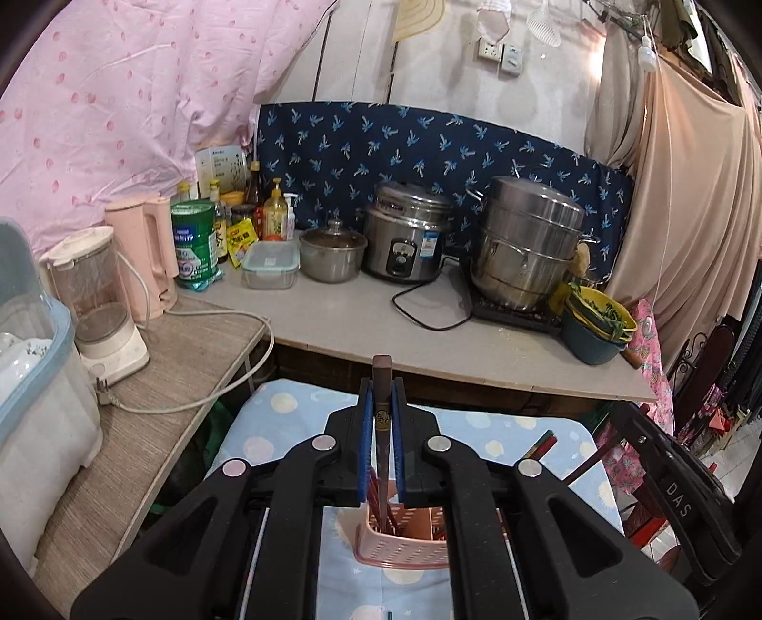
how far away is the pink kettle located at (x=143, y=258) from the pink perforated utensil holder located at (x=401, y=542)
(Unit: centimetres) About 60.0 centimetres.
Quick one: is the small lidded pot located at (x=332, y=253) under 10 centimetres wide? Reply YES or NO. NO.
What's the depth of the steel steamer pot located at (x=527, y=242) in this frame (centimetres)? About 63.1 centimetres.
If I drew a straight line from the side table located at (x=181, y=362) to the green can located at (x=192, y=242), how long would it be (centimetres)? About 31.6 centimetres.
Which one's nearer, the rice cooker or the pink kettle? The pink kettle.
